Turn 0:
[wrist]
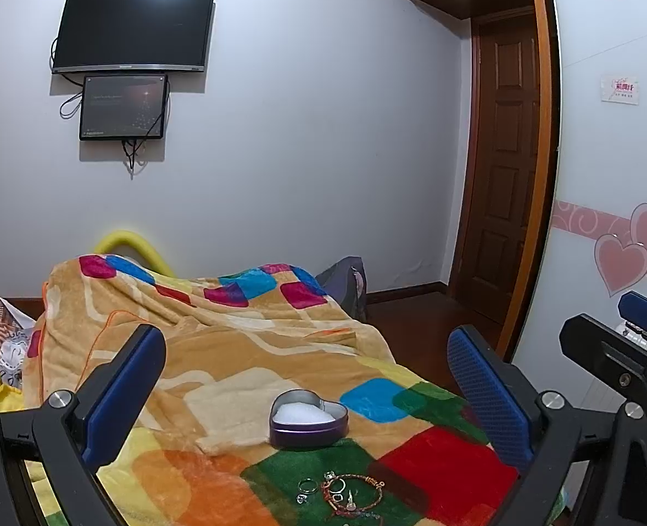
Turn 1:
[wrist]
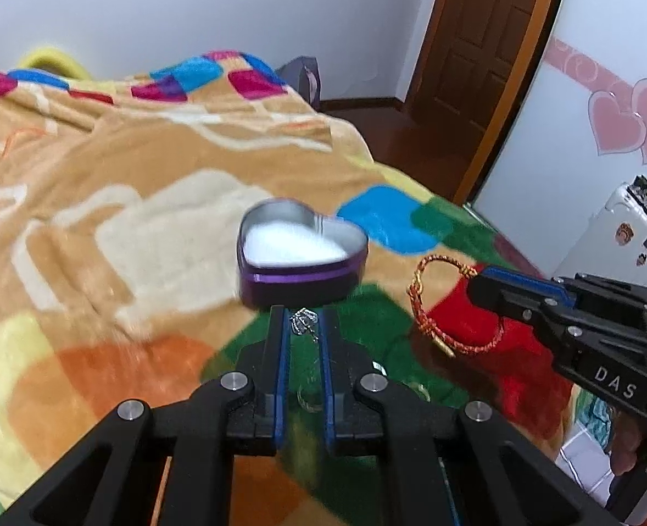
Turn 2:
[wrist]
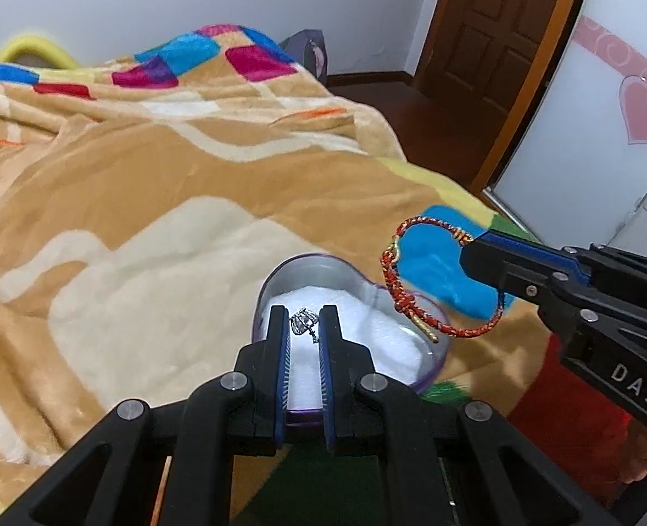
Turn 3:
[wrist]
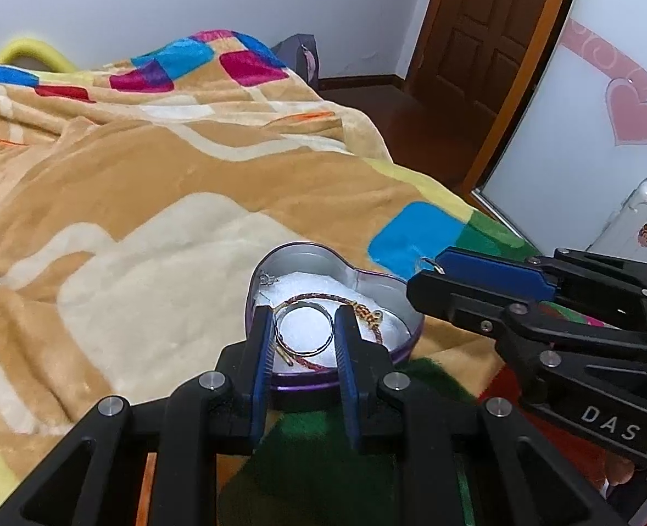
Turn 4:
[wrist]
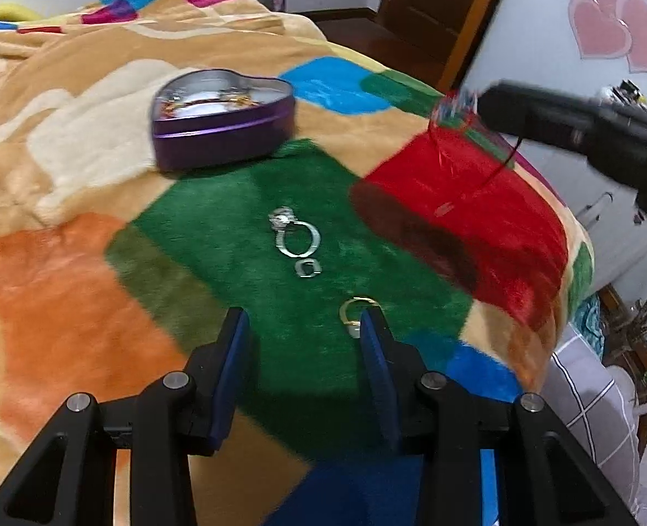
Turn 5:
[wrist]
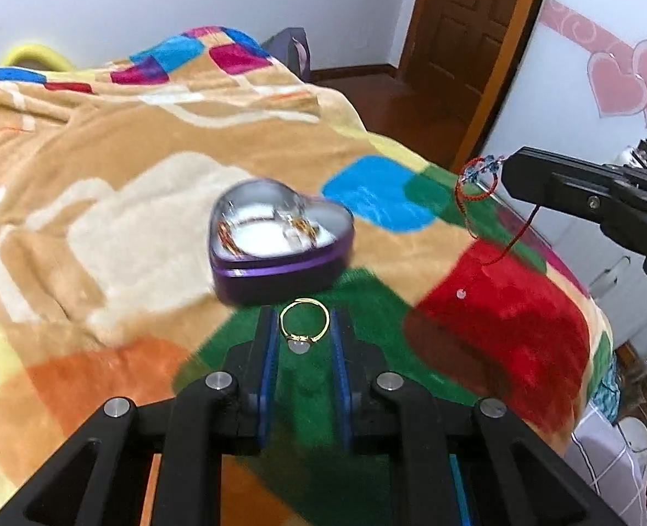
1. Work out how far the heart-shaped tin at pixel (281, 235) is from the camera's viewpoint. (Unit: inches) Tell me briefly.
Around 9.1 inches.
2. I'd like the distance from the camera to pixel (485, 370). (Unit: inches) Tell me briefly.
Estimated at 7.9 inches.
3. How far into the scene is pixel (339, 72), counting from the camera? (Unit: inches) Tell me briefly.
Depth: 71.1 inches.
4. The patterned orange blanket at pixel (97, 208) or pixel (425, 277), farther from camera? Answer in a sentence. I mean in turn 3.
That's the patterned orange blanket at pixel (97, 208).
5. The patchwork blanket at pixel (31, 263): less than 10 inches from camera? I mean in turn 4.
Yes.
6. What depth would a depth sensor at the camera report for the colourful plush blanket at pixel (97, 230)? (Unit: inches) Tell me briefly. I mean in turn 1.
Around 9.8 inches.
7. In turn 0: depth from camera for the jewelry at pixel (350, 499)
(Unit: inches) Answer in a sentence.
It's 11.6 inches away.
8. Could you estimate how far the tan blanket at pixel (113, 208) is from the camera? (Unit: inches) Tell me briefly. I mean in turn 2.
Depth: 7.9 inches.
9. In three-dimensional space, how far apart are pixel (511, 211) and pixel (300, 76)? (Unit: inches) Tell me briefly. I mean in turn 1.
Roughly 41.2 inches in a straight line.
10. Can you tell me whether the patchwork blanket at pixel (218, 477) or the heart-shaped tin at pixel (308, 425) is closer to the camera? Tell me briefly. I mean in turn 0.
The patchwork blanket, it seems.
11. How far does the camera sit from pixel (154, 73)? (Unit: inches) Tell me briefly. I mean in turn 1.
Around 24.7 inches.
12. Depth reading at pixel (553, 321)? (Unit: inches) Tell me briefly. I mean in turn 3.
3.7 inches.
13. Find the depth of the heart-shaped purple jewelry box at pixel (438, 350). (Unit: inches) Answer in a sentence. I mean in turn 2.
The heart-shaped purple jewelry box at pixel (438, 350) sits about 6.1 inches away.
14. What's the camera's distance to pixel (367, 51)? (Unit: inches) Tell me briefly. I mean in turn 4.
Roughly 59.8 inches from the viewpoint.
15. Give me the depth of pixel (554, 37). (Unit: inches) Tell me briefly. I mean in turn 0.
Somewhere near 33.2 inches.
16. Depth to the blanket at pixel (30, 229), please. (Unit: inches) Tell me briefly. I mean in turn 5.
Maybe 8.2 inches.
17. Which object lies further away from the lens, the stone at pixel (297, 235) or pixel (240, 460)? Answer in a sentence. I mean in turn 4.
I think the stone at pixel (297, 235).
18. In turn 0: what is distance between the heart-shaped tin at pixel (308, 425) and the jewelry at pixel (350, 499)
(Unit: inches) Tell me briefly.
Roughly 4.1 inches in a straight line.
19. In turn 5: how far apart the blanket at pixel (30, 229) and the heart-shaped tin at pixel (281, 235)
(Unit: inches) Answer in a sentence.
It comes to 8.8 inches.
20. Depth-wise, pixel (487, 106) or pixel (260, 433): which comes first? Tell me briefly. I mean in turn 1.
Pixel (260, 433), I think.
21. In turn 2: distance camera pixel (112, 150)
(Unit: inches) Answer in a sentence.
It's about 8.7 inches away.
